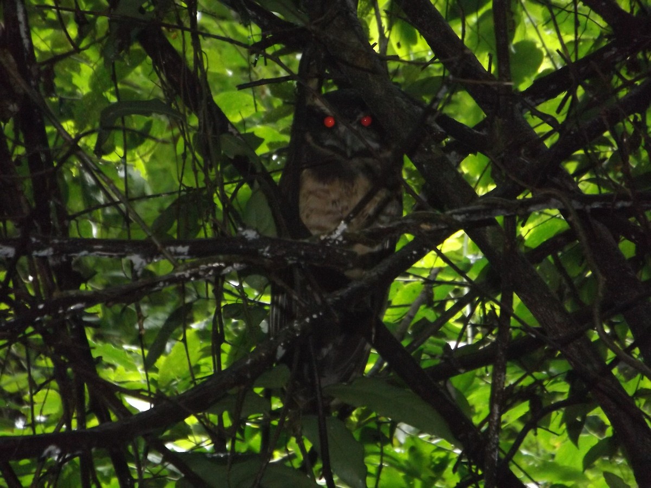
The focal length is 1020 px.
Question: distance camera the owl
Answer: Approx. 1.6 m

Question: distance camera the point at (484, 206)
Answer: Approx. 1.0 m

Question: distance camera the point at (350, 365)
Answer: Approx. 1.6 m

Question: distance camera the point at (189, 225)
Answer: Approx. 1.3 m

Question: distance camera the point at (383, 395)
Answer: Approx. 1.1 m

